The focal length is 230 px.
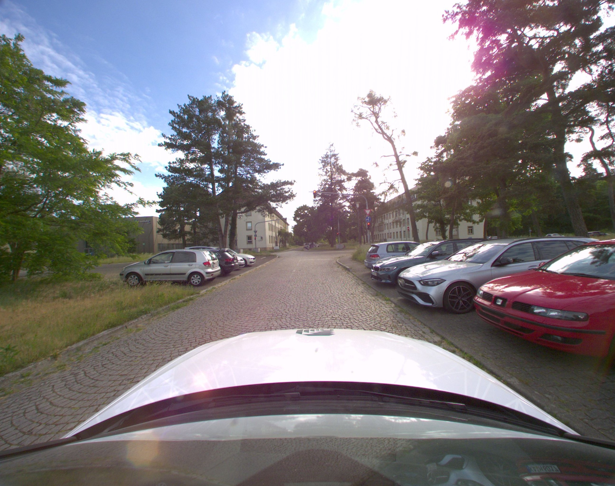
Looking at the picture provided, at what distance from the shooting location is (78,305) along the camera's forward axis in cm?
635

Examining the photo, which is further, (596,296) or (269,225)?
(269,225)

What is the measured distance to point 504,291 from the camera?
11.0ft

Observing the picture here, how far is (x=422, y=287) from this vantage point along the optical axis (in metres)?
5.00

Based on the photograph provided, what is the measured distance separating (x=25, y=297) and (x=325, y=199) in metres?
50.6

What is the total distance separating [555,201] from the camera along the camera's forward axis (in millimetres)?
10657

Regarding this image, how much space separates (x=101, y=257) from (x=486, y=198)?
1278 inches

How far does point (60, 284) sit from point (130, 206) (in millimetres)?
4167

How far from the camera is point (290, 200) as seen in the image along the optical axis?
33.7 metres

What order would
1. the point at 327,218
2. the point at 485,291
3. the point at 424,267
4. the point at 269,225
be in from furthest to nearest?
the point at 269,225
the point at 327,218
the point at 424,267
the point at 485,291

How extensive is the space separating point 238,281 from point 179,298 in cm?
341

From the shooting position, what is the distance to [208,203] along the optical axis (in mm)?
24374

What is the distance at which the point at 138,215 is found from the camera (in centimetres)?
871

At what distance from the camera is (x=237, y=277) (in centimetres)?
1218

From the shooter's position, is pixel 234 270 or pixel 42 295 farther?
pixel 234 270

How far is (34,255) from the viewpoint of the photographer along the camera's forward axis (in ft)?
26.6

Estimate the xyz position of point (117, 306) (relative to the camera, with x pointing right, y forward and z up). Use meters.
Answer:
(-5.12, 6.07, -1.69)

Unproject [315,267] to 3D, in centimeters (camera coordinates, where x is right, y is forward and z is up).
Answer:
(23, 1457, -163)

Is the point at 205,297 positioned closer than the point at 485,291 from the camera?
No

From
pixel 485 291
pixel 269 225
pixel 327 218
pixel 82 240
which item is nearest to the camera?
pixel 485 291

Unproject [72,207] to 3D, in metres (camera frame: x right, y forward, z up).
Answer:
(-8.08, 7.78, 1.13)

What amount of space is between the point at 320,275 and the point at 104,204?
34.5 ft

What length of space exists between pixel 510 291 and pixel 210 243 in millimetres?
61789
